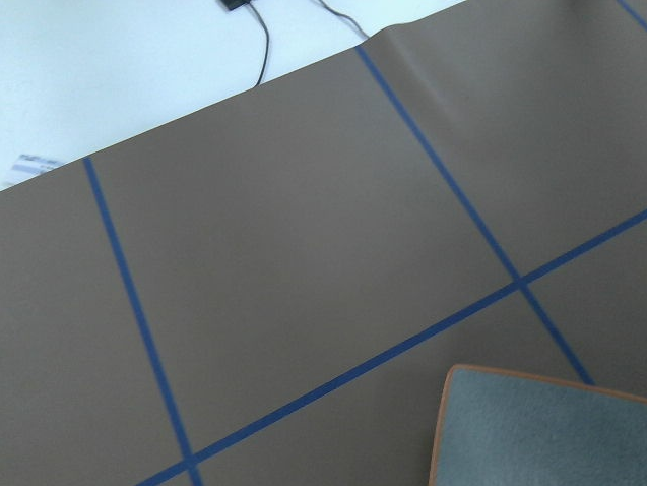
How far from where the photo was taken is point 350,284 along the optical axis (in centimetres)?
54.3

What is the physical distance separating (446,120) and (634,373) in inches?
14.58

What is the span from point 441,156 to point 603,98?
25.0cm

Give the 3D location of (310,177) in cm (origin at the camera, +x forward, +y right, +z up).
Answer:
(59.8, -1.7, 8.3)

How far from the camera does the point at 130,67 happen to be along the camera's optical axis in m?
0.804

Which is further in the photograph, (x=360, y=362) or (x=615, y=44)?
(x=615, y=44)

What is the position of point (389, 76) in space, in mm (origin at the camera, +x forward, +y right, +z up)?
(660, 92, 232)

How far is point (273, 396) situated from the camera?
495 mm

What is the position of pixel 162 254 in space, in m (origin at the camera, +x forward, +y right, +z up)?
(0.557, -0.191, -0.014)

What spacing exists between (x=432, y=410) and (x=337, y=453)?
107 millimetres

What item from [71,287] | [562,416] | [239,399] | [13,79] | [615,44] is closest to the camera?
[562,416]

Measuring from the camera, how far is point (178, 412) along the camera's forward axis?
48.8 centimetres

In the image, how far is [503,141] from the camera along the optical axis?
2.027 feet

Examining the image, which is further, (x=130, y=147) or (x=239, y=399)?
(x=130, y=147)

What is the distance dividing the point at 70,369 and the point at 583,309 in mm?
568

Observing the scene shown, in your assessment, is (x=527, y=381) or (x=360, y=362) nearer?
(x=527, y=381)

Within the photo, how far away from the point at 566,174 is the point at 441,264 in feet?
0.687

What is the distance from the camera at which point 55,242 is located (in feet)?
1.849

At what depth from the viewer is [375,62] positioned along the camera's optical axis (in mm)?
670

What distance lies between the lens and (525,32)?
0.692 m

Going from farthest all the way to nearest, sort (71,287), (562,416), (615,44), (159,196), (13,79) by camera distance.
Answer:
(13,79) → (615,44) → (159,196) → (71,287) → (562,416)

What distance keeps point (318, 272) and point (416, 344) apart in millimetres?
136

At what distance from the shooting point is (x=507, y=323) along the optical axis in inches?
20.64
